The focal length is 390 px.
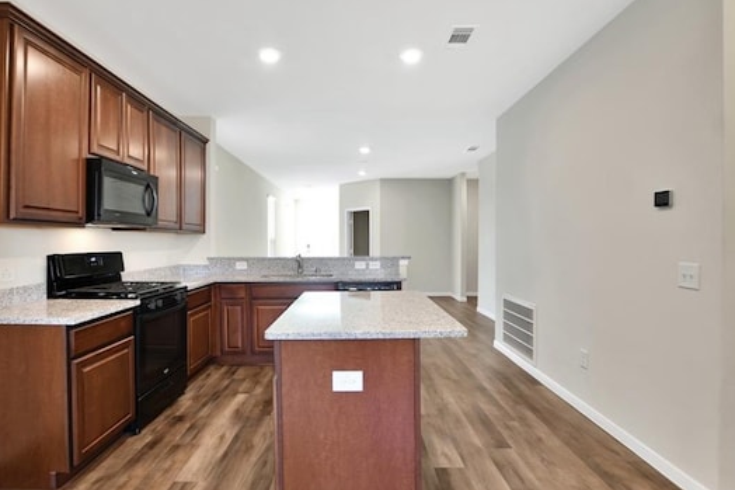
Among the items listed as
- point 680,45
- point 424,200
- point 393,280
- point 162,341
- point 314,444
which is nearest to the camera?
point 314,444

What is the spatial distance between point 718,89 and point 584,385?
2041 millimetres

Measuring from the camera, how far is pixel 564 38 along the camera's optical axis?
2.76 meters

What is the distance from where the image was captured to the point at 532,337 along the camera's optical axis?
371 centimetres

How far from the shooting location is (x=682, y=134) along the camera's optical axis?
6.80 feet

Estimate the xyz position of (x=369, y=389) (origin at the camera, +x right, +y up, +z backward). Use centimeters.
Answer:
(1, -63, -173)

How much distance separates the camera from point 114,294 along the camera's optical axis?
2.55 m

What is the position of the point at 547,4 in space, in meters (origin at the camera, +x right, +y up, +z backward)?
(1.06, 1.42, -2.34)

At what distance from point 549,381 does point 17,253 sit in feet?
13.0

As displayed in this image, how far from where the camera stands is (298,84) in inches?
136

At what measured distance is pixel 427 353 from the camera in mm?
4472

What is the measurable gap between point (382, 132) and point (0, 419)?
4.37m

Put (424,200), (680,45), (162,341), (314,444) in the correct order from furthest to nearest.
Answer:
(424,200) → (162,341) → (680,45) → (314,444)

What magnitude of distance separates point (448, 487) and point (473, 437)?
0.58 meters

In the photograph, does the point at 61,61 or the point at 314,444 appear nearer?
the point at 314,444

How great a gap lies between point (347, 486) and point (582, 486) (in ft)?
4.16

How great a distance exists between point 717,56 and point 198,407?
3.80 metres

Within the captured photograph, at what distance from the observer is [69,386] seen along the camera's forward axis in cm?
199

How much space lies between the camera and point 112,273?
3.12 meters

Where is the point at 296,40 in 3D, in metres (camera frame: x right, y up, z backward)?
(-0.49, 1.41, -2.68)

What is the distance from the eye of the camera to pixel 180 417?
2840 millimetres

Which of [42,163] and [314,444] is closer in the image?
[314,444]

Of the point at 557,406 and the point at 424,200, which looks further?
the point at 424,200
